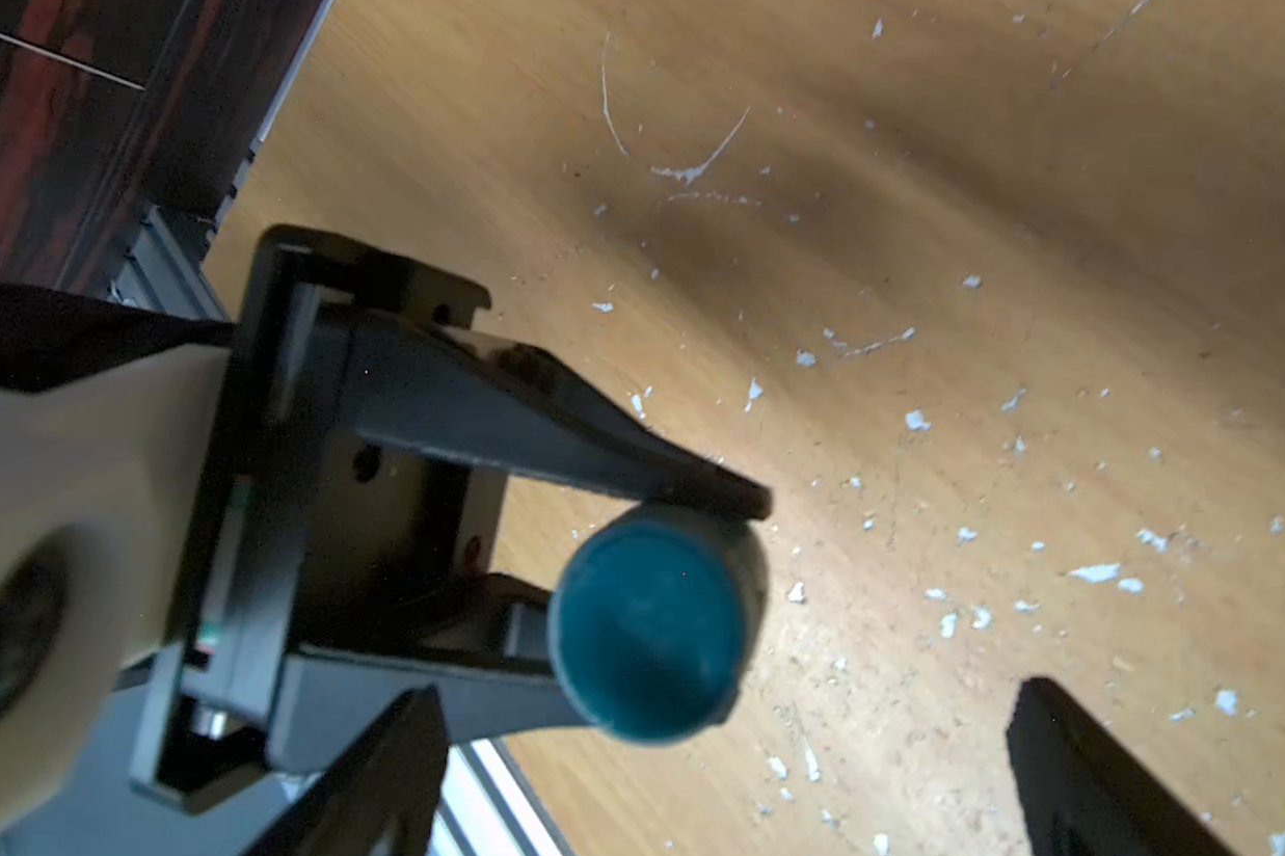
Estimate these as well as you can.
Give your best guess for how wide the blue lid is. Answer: I'd estimate 3.0 centimetres.
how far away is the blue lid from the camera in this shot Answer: 10.4 centimetres from the camera.
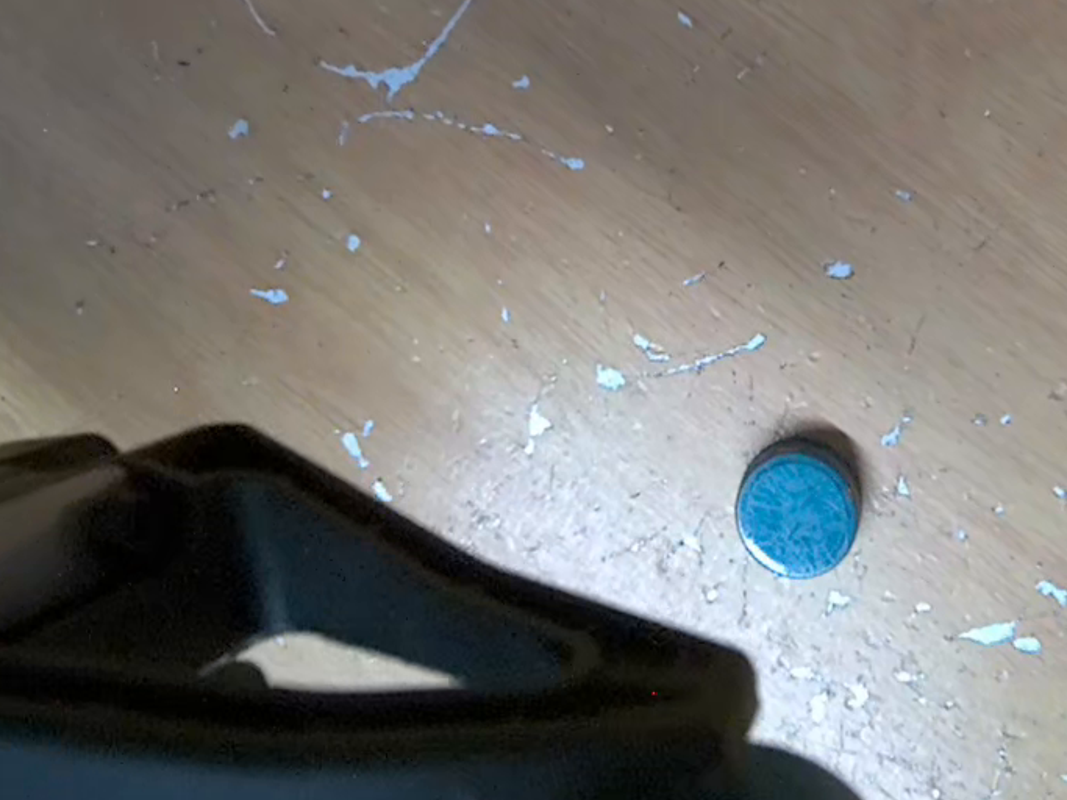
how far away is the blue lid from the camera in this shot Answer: 27.6 centimetres from the camera.
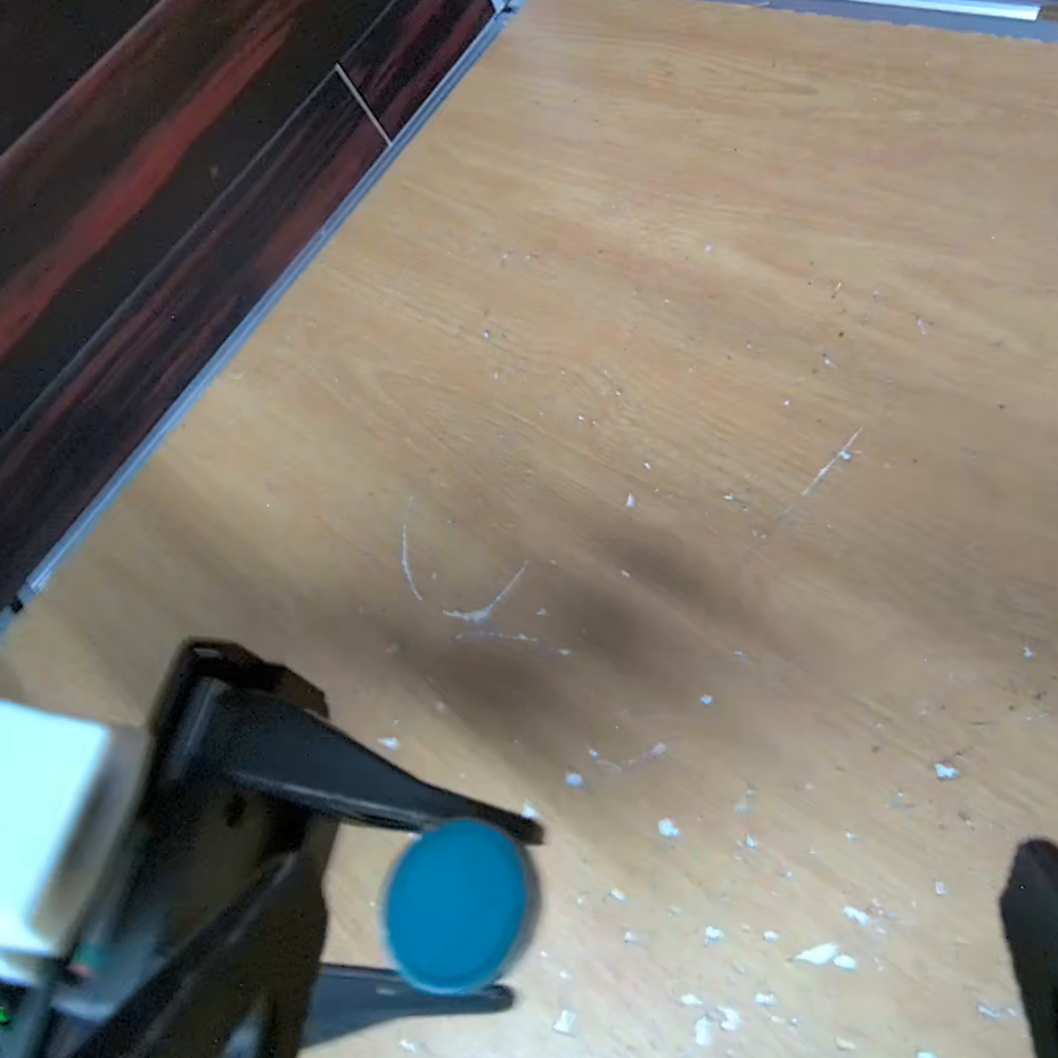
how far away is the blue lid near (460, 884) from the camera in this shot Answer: 16.9 centimetres from the camera.
